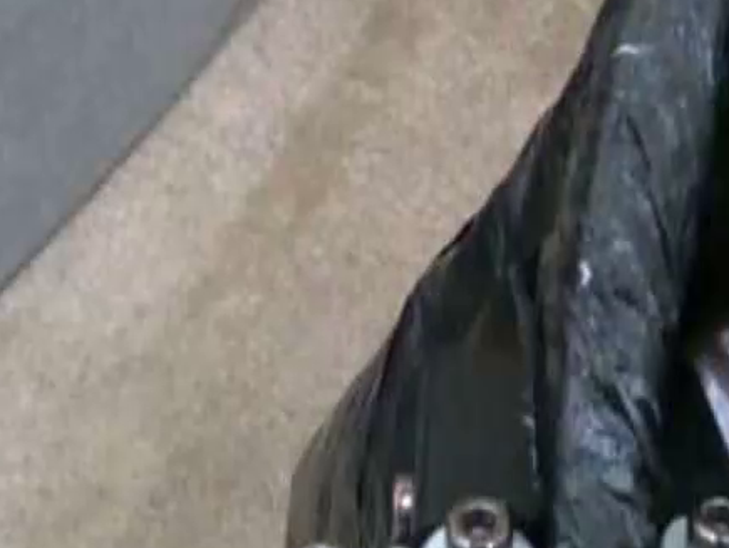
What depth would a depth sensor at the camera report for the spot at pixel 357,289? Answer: 21.3 inches.
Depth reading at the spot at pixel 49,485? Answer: 18.6 inches.
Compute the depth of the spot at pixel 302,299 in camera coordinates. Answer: 21.1 inches.
